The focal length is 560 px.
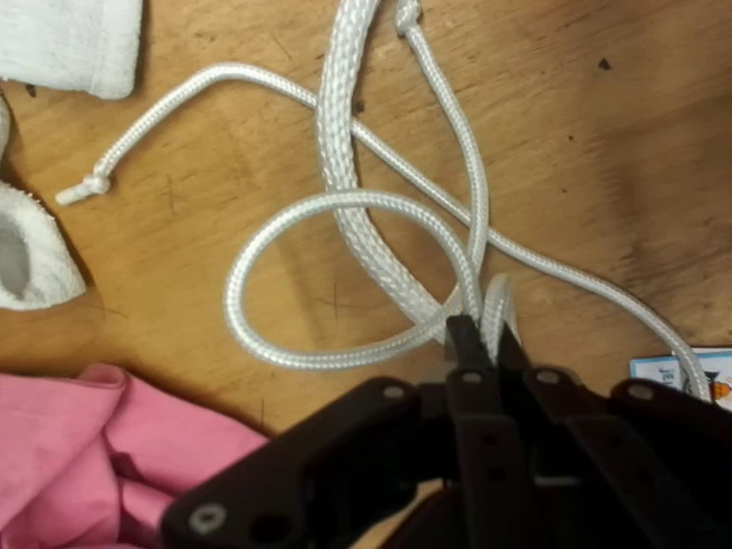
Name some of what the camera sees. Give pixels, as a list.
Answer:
- thin white rope (301, 359)

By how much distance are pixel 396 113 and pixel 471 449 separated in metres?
0.160

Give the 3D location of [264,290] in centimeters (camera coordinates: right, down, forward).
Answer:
(-4.6, 0.7, 25.3)

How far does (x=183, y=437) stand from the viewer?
27.0 cm

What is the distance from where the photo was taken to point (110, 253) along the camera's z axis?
0.259 m

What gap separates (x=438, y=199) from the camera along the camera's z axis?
223mm

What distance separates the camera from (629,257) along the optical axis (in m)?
0.223

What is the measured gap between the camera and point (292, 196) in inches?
9.41

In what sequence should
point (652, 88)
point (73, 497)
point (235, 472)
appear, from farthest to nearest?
point (73, 497)
point (652, 88)
point (235, 472)

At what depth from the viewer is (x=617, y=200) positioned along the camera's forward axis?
218mm

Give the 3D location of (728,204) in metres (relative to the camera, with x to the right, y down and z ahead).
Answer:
(0.139, -0.027, 0.212)

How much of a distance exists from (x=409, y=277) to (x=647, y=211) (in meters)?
0.097

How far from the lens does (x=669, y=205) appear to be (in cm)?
21.5

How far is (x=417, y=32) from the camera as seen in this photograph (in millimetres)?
212

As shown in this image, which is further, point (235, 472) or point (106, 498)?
point (106, 498)

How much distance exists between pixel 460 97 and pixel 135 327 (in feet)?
0.593

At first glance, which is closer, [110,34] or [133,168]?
[110,34]

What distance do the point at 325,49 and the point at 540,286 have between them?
12.8cm
